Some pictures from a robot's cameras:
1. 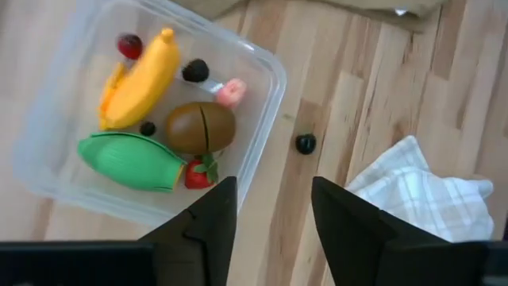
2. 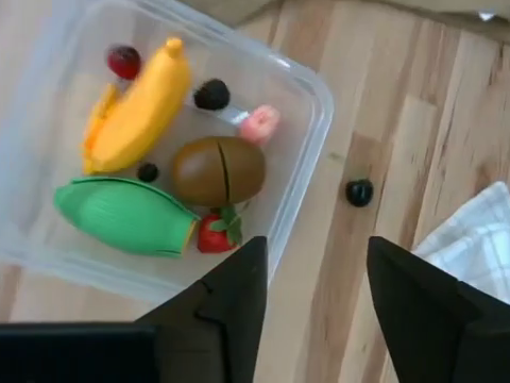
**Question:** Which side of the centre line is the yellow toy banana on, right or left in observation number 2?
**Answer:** left

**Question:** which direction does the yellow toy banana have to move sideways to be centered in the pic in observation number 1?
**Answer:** right

